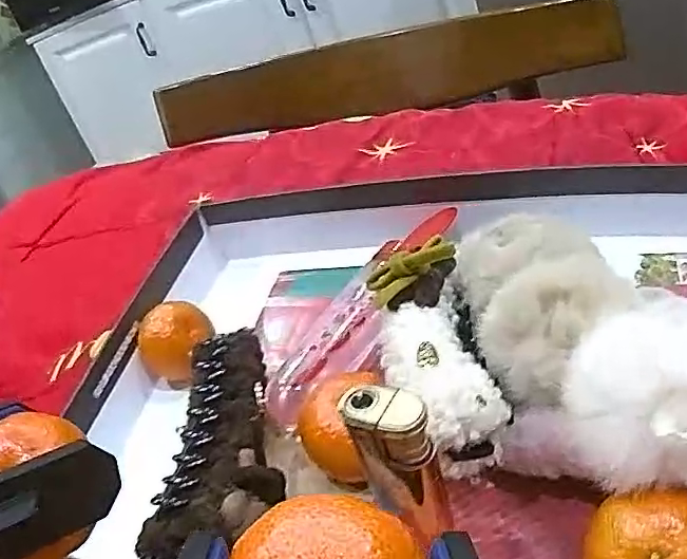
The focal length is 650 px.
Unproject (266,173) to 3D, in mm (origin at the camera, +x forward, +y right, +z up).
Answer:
(456, -54, 75)

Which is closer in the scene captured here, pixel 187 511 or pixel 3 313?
pixel 187 511

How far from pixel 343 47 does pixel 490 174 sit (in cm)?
41.3

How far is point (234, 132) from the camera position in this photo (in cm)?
69.3

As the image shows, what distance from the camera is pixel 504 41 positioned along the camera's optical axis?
0.612 meters

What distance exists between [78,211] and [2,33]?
1792 millimetres

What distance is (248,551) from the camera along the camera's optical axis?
105 millimetres

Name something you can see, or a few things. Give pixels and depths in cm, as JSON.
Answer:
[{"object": "gold lighter", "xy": [397, 453], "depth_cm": 14.7}]

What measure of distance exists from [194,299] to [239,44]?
1485 millimetres

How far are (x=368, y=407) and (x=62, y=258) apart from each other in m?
0.383

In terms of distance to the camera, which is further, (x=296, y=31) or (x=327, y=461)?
(x=296, y=31)

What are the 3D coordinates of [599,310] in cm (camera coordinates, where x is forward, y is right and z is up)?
(17.7, 7.4, -0.7)

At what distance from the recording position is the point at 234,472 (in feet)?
0.674

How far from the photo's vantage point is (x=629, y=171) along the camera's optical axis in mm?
276

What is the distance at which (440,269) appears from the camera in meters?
0.240

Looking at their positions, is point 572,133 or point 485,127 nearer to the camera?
point 572,133

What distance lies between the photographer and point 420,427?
143 mm

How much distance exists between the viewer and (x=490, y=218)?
0.304 m
